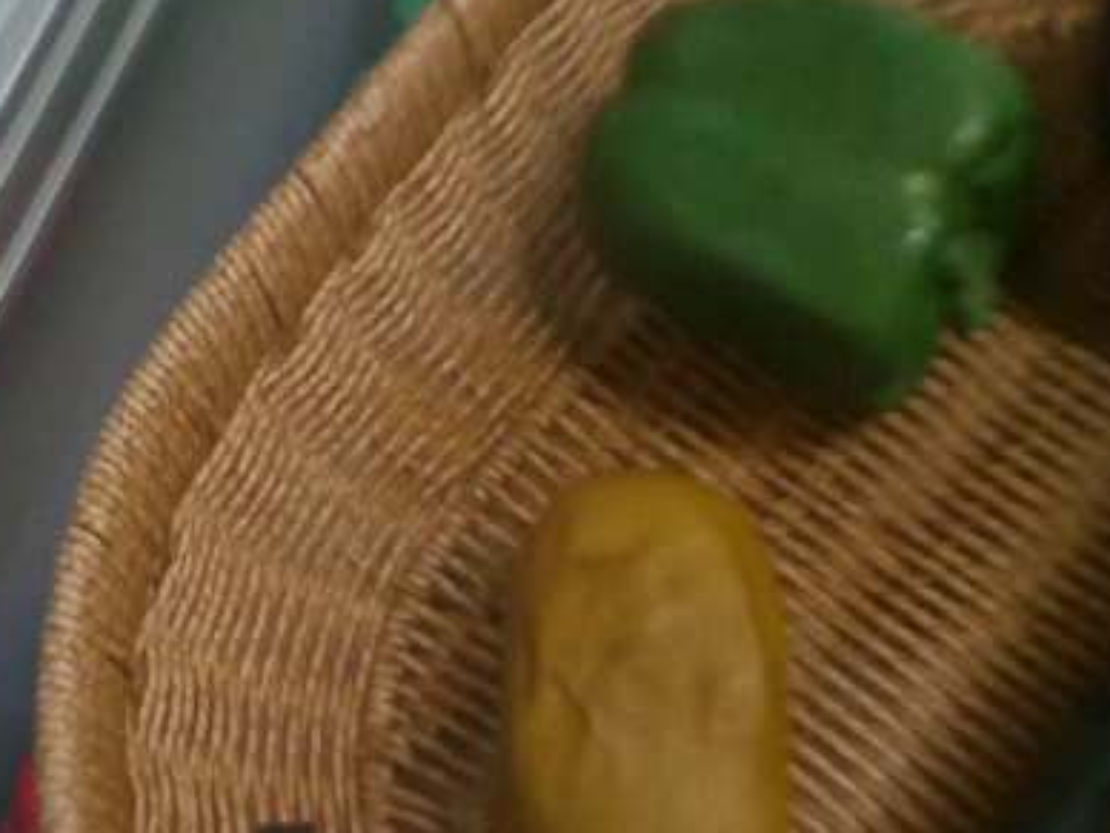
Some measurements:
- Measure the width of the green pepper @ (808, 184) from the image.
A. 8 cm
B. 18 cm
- A.
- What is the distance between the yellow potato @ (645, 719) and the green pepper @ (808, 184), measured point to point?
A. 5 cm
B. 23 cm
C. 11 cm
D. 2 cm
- C.
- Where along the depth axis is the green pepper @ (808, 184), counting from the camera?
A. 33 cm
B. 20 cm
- A.
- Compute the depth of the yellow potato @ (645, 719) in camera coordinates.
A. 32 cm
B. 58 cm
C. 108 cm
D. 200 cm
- A.
